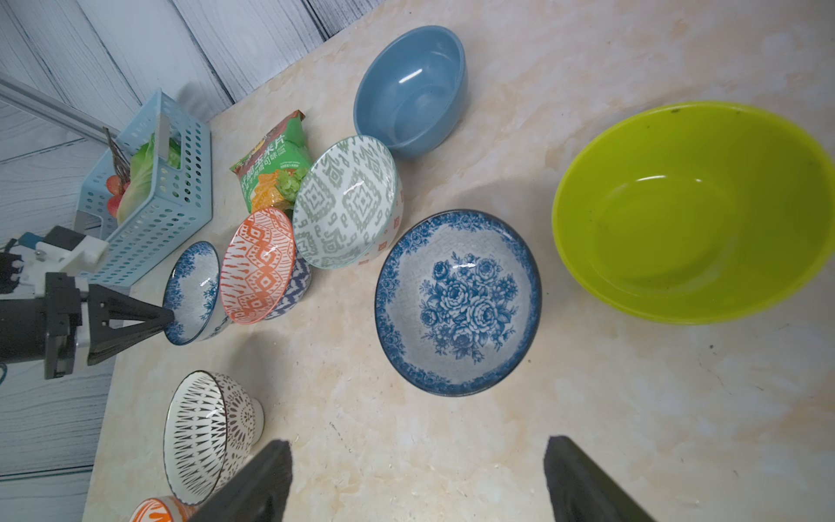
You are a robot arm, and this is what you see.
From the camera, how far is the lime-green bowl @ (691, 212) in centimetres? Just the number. 17.7
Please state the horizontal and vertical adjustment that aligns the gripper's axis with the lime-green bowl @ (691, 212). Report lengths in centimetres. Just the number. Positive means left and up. -16.7, 4.0
